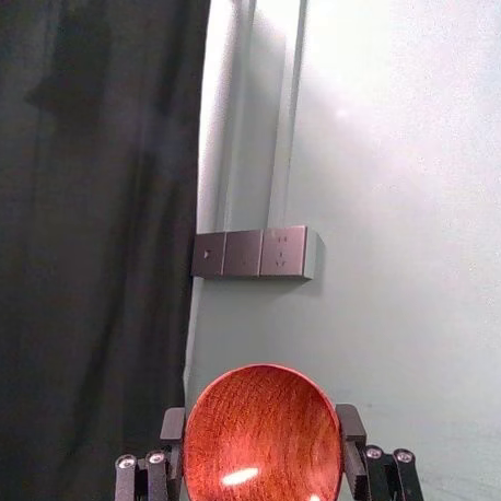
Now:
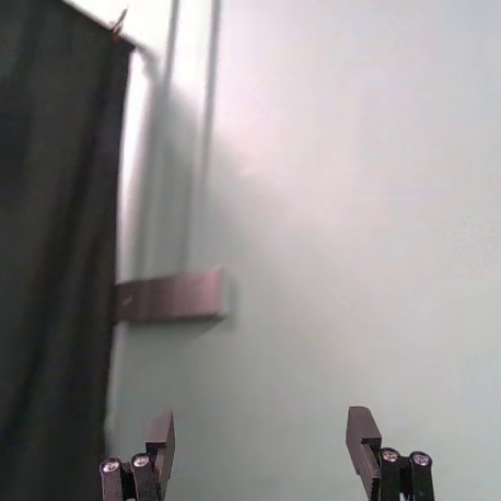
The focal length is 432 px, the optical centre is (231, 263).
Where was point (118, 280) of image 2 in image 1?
[198, 231]
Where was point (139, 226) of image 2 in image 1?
[219, 173]
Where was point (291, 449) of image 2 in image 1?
[376, 427]
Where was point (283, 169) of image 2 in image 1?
[388, 111]
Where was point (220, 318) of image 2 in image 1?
[303, 281]
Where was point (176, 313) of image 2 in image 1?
[257, 272]
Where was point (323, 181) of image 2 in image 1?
[437, 127]
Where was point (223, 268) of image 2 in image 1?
[310, 225]
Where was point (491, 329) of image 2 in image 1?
out of view
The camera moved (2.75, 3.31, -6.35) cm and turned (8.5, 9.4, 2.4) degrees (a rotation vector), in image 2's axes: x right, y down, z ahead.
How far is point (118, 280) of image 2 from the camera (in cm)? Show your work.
Same point in image 1: (198, 231)
Lens distortion: small
With the camera's turn undone = (198, 231) rotated by (-8.5, -9.4, -2.4) degrees = (125, 298)
Shift in y = 298 - 280 = 18 px
Pixels from centre = 298 - 263 = 35 px
Depth = (focal length * move down - pixels from centre * move ahead) / shift = (432 * 3.31 - 35 * (-6.35)) / 18 = (1429.92 - (-222.25)) / 18 = 1652.17 / 18 = 91.8 cm
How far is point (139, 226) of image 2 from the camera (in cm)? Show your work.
Same point in image 1: (219, 173)
Lens distortion: small
With the camera's turn undone = (219, 173) rotated by (-8.5, -9.4, -2.4) degrees = (145, 239)
Shift in y = 239 - 226 = 13 px
Pixels from centre = 239 - 263 = -24 px
Depth = (focal length * move down - pixels from centre * move ahead) / shift = (432 * 3.31 - (-24) * (-6.35)) / 13 = (1429.92 - 152.4) / 13 = 1277.52 / 13 = 98.3 cm
